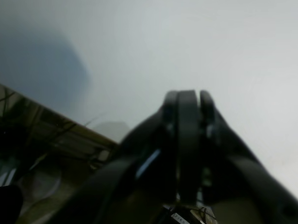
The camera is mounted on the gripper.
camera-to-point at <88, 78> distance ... 0.184 meters
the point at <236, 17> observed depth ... 0.177 meters
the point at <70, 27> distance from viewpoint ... 0.188 meters
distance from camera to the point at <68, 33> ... 0.188 meters
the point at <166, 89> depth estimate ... 0.176 meters
